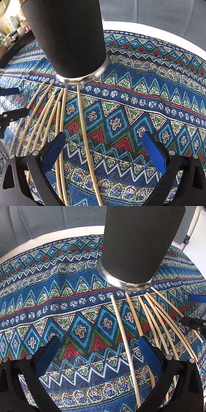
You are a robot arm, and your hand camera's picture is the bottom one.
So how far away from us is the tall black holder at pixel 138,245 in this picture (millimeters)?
93mm
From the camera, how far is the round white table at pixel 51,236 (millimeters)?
261mm
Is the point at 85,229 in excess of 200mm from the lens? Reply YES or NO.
YES
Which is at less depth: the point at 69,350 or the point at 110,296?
the point at 69,350
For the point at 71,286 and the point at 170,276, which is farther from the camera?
the point at 170,276
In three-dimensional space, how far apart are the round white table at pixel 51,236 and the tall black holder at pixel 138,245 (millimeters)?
362mm
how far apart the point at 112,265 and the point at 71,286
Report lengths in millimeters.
74mm
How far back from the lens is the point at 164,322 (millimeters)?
141mm
